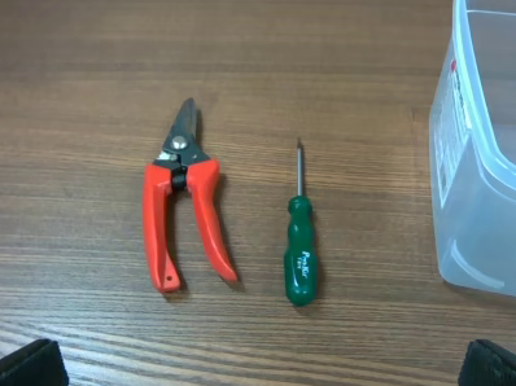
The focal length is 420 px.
In this wrist-cam shot, is the pliers right of the fingers? Reply YES or NO. -> NO.
Do you know how far the fingertips are from the screwdriver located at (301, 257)? -> 14.1 centimeters.
Find the depth of the pliers. -> 28.7 centimeters.
